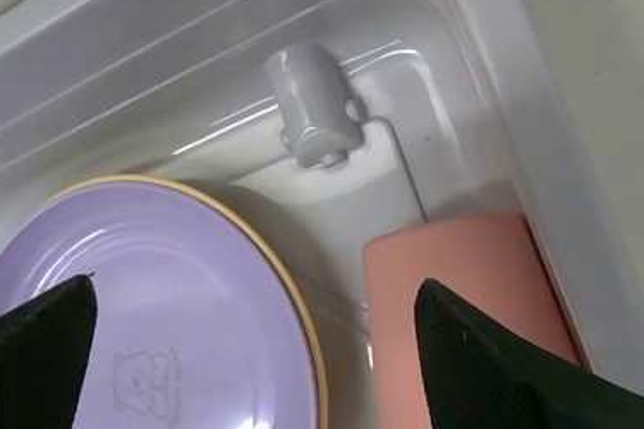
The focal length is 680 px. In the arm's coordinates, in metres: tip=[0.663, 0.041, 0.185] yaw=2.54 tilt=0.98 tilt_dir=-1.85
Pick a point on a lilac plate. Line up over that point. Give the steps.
Lilac plate: pixel (179, 398)
Going straight down, the gripper lands at: (386, 268)
Offset right in the picture ~ -0.114 m
Offset up in the picture ~ -0.069 m
Picture right, in the arm's axes = (cos(yaw), sin(yaw)) = (cos(2.54), sin(2.54)) = (-0.824, 0.566)
Picture up, in the arm's axes = (-sin(yaw), cos(yaw)) = (-0.566, -0.824)
Move = offset right * picture right + offset up * picture up = -0.114 * (-0.824, 0.566) + (-0.069) * (-0.566, -0.824) = (0.133, -0.008) m
Goal = tip + move = (0.663, 0.041) + (0.133, -0.008) = (0.796, 0.033) m
Length of the move = sqrt(0.133**2 + (-0.008)**2) = 0.133 m
Lined up before the move (within 0.02 m)? 0.133 >= 0.02, so no
